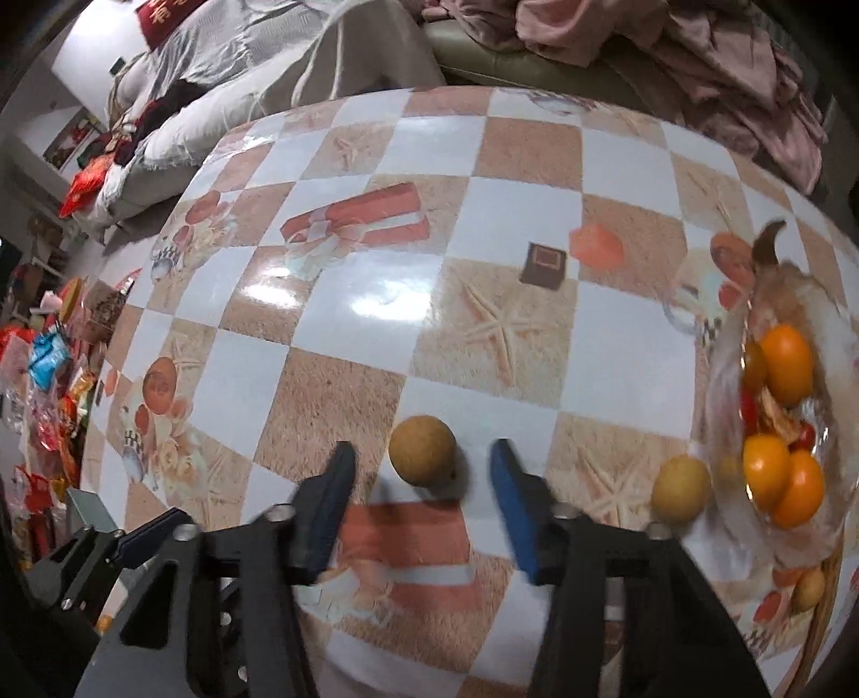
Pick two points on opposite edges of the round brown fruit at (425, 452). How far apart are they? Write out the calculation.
Real size ≈ 2.6 cm
Endpoints: (414, 487), (436, 418)
Apparent size = sqrt((436 - 414)^2 + (487 - 418)^2) = 72 px
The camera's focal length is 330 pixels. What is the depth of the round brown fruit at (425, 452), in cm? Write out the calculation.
Depth = focal length * real size / apparent size = 330 * 2.6 / 72 = 11.9 cm
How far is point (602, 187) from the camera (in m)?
0.15
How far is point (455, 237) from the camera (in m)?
0.16
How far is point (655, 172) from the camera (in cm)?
14.2
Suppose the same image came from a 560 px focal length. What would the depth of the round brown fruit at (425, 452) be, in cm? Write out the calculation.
Depth = focal length * real size / apparent size = 560 * 2.6 / 72 = 20.2 cm
